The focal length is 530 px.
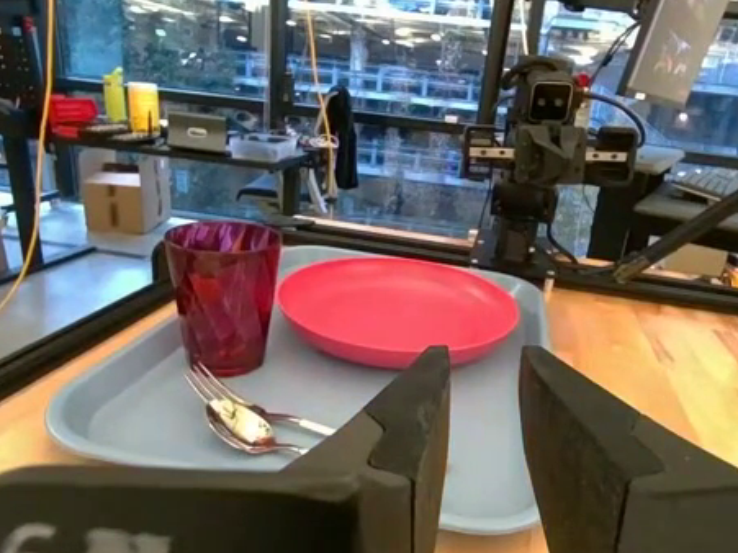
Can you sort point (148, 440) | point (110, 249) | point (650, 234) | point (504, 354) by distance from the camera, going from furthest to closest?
point (110, 249) > point (650, 234) > point (504, 354) > point (148, 440)

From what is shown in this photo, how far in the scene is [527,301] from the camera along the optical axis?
61.8 centimetres

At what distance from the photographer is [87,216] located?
3160 mm

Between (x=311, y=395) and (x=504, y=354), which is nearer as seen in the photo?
(x=311, y=395)

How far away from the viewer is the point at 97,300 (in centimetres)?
254.1

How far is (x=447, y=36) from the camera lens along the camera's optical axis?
3.18m

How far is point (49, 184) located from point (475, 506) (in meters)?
3.93

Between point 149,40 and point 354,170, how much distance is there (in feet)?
5.22

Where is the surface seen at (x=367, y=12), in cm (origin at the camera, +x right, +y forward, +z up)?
(-0.1, 323.5, 160.8)

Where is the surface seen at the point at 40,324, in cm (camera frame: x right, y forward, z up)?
(-131.6, 230.2, -19.6)

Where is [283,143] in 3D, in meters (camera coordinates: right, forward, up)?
(-0.333, 2.188, 0.537)

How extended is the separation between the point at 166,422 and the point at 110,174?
316.2cm

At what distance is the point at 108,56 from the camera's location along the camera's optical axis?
11.684ft

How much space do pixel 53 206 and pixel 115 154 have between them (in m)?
0.67

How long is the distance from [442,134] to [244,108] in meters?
1.30

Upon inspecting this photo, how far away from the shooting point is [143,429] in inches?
15.43

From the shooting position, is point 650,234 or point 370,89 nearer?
point 650,234

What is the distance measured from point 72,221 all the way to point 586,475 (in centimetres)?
375.7

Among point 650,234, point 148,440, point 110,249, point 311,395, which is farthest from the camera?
point 110,249

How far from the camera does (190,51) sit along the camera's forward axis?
11.456 feet

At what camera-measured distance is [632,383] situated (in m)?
0.48

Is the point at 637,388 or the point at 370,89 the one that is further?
the point at 370,89

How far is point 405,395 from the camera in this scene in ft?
0.26
